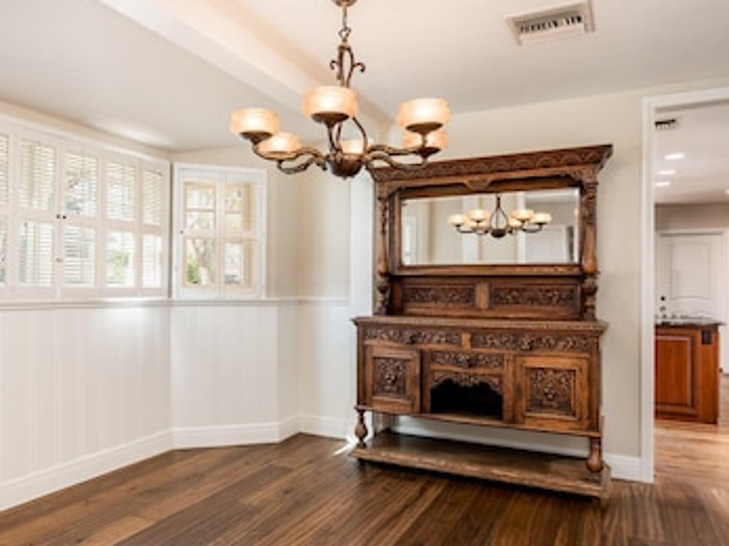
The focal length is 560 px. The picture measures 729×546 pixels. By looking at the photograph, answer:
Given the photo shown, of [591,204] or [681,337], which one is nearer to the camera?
[591,204]

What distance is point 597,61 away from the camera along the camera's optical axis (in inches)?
136

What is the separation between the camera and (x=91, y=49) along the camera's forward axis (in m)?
2.78

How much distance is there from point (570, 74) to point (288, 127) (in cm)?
183

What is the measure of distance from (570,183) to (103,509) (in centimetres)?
351

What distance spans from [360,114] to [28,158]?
86.3 inches

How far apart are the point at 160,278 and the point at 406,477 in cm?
238

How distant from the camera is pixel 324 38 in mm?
3108

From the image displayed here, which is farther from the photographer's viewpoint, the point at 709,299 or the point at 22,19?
the point at 709,299

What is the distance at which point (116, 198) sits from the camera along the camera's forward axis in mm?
4003

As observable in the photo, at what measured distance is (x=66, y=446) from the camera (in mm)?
3422

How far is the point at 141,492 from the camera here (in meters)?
3.27

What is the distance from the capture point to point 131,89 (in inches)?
129

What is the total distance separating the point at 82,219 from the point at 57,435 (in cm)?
143

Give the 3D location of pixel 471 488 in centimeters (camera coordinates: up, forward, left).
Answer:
(-139, 350, -68)

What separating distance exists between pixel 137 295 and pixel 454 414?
8.02 feet

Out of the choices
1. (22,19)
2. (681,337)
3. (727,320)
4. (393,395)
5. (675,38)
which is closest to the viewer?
(22,19)

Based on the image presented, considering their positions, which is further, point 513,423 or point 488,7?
point 513,423

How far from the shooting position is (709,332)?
5.44 meters

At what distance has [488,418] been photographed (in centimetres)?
364

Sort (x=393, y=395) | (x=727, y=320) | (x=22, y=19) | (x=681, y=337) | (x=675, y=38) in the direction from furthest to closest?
1. (x=727, y=320)
2. (x=681, y=337)
3. (x=393, y=395)
4. (x=675, y=38)
5. (x=22, y=19)

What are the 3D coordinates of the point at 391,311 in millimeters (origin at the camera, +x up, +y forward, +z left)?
(-315, 4276, -198)

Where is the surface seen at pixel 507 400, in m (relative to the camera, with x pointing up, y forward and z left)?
(-0.82, 3.56, -0.90)
